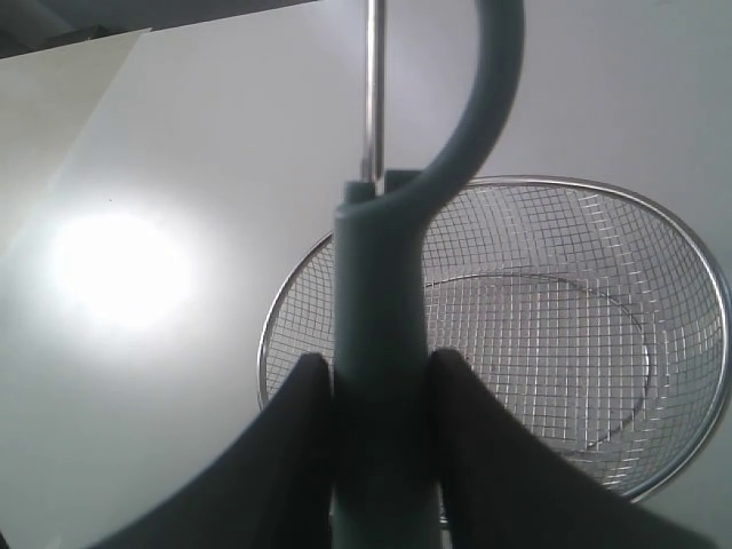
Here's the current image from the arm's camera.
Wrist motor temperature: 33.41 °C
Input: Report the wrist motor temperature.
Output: 33.41 °C
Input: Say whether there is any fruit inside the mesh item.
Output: No, there is no fruit in it.
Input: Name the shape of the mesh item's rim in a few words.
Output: round, like a circle
Input: I'd like the distance from the camera to the basket at <676, 399>.
Output: around 31.6 centimeters
Input: What's the straight distance from the spot at pixel <109, 152> over to the spot at pixel <220, 184>?
Output: around 31.7 centimeters
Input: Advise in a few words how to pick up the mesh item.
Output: grip it gently by the rim
